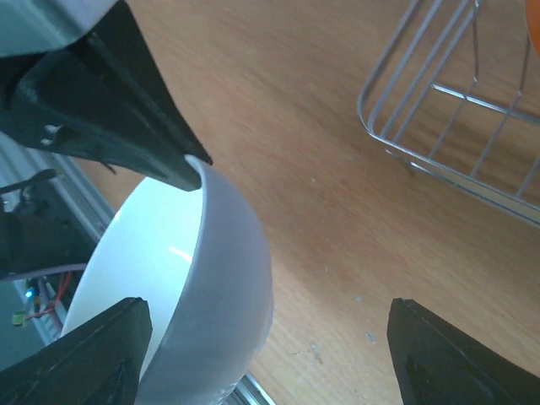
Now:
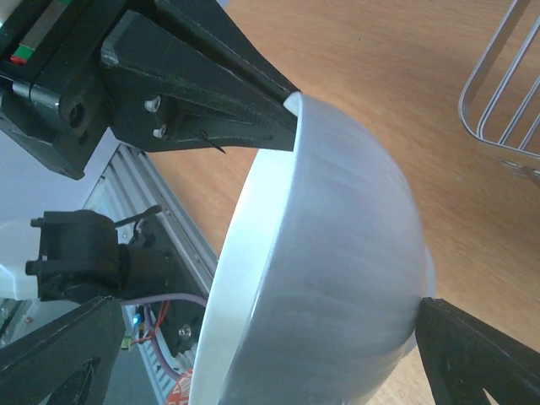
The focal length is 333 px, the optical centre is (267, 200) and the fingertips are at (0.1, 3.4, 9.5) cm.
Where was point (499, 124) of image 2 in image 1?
[384, 114]
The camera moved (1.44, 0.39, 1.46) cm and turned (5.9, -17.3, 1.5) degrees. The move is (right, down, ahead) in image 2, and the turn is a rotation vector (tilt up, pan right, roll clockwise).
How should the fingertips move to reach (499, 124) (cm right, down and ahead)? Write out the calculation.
Match in image 1: (384, 114)
Lens distortion: small
With the camera's turn undone = (384, 114) rotated by (-5.9, 17.3, -1.5) degrees = (508, 134)
Disparity in y = 134 - 124 = 10 px
Pixels from centre = 134 - 200 = -66 px
Depth = (focal length * move down - pixels from centre * move ahead) / disparity = (333 * 0.39 - (-66) * 1.46) / 10 = (129.87 - (-96.36)) / 10 = 226.23 / 10 = 22.6 cm
Right of the camera ≈ 15.9 cm
Down from the camera ≈ -5.2 cm
Offset = (right, down, depth) - fingertips = (15.9, -5.2, 22.6) - (0.1, 3.4, 9.5) = (15.8, -8.6, 13.1) cm
Between the fingers? no
